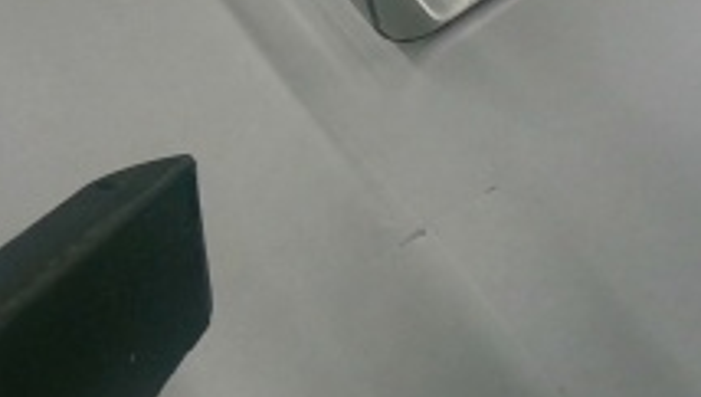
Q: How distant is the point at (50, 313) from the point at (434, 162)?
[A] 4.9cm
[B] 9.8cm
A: [B]
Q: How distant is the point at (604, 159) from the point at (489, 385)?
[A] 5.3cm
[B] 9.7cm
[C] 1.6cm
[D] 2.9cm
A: [A]
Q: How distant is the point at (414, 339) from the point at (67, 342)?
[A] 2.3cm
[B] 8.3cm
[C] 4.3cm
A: [B]
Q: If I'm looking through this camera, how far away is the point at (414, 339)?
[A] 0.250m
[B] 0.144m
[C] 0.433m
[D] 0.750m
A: [B]
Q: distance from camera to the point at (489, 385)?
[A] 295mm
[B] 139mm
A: [B]
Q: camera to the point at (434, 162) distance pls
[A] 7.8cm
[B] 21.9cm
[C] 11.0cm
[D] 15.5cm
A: [D]
